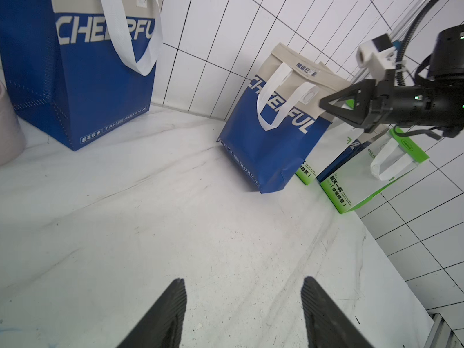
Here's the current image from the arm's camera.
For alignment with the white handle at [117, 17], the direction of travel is left.
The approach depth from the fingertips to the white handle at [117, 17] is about 0.258 metres.
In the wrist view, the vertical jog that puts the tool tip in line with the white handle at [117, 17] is 0.146 metres up.
